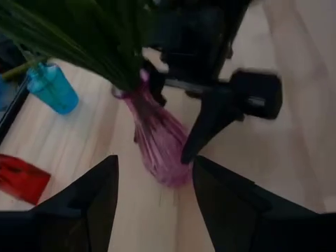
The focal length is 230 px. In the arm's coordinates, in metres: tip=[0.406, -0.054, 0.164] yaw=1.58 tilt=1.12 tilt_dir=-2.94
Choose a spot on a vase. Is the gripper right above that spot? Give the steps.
Vase: at (158, 141)
Going straight down, the gripper lands at: (208, 250)
Offset right in the picture ~ -0.020 m
Offset up in the picture ~ 0.079 m
Picture right, in the arm's axes = (cos(yaw), sin(yaw)) = (cos(1.58), sin(1.58)) = (-0.009, 1.000)
Picture up, in the arm's axes = (-sin(yaw), cos(yaw)) = (-1.000, -0.009)
Move = offset right * picture right + offset up * picture up = -0.020 * (-0.009, 1.000) + 0.079 * (-1.000, -0.009) = (-0.079, -0.021) m
Target = tip + move = (0.406, -0.054) + (-0.079, -0.021) = (0.327, -0.075) m
Length of the move = sqrt((-0.079)**2 + (-0.021)**2) = 0.082 m
Lined up (within 0.02 m)? 0.082 >= 0.02, so no
